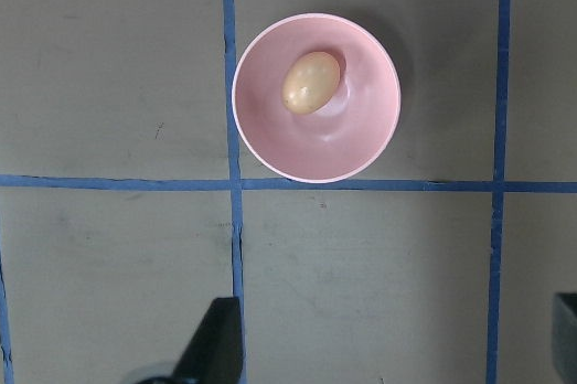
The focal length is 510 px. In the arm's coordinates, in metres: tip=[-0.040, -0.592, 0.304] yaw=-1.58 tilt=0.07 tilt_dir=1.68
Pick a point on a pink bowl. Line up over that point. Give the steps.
Pink bowl: pixel (350, 140)
Spot straight below the gripper: (389, 149)
Gap right in the picture ≈ -0.034 m
Gap up in the picture ≈ 0.011 m
Picture right, in the arm's axes = (cos(yaw), sin(yaw)) = (cos(-1.58), sin(-1.58)) = (-0.009, -1.000)
Picture up, in the arm's axes = (-sin(yaw), cos(yaw)) = (1.000, -0.009)
Move = gap right × picture right + gap up × picture up = -0.034 × (-0.009, -1.000) + 0.011 × (1.000, -0.009) = (0.011, 0.034) m
New position = tip + move = (-0.040, -0.592) + (0.011, 0.034) = (-0.029, -0.558) m
Distance to move = √(0.011² + 0.034²) = 0.036 m
Lined up before moving (within 0.02 m)? 0.036 ≥ 0.02, so no
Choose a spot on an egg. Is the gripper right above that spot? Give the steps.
Egg: pixel (311, 82)
Spot straight below the gripper: (389, 149)
Gap right in the picture ≈ -0.065 m
Gap up in the picture ≈ 0.062 m
Picture right, in the arm's axes = (cos(yaw), sin(yaw)) = (cos(-1.58), sin(-1.58)) = (-0.009, -1.000)
Picture up, in the arm's axes = (-sin(yaw), cos(yaw)) = (1.000, -0.009)
Move = gap right × picture right + gap up × picture up = -0.065 × (-0.009, -1.000) + 0.062 × (1.000, -0.009) = (0.063, 0.064) m
New position = tip + move = (-0.040, -0.592) + (0.063, 0.064) = (0.023, -0.528) m
Distance to move = √(0.063² + 0.064²) = 0.090 m
Lined up (within 0.02 m)? 0.090 ≥ 0.02, so no
